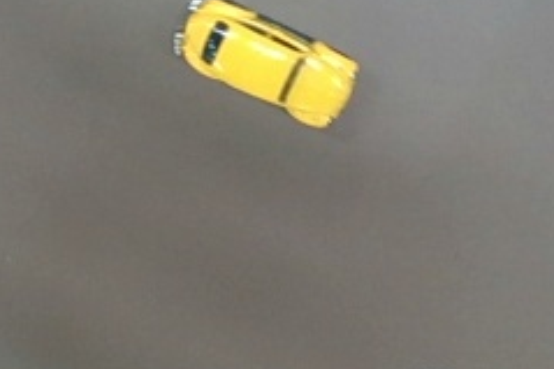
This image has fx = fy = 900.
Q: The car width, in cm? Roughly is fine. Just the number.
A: 4
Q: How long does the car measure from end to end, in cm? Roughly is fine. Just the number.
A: 11
